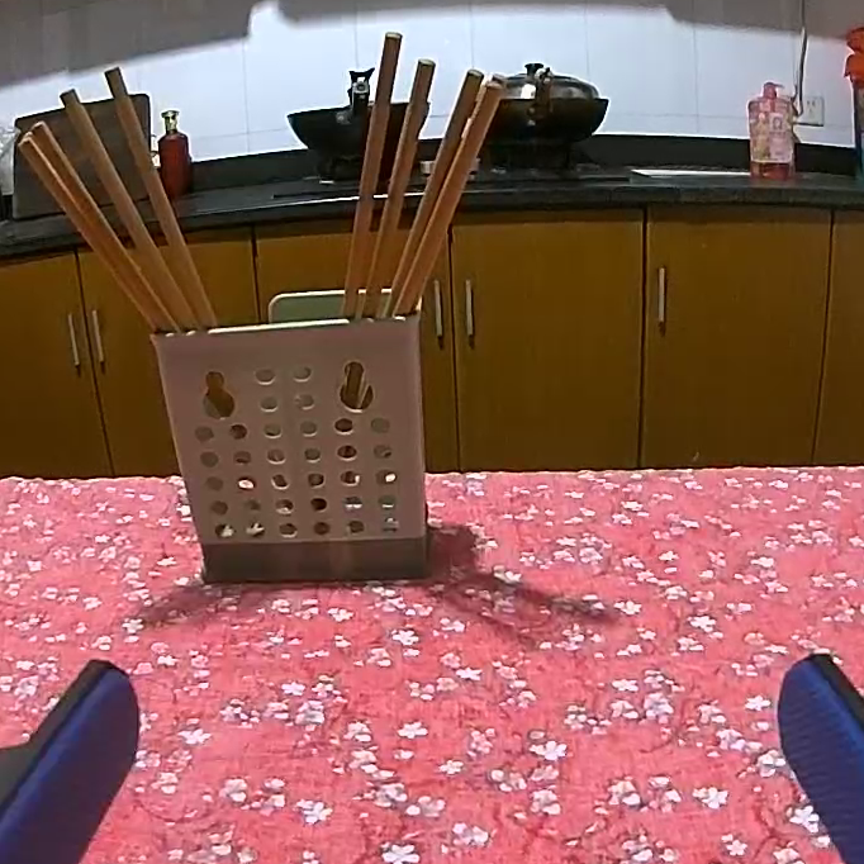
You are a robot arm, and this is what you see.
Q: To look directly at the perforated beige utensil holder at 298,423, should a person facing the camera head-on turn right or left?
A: right
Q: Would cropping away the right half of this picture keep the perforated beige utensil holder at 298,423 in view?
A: yes
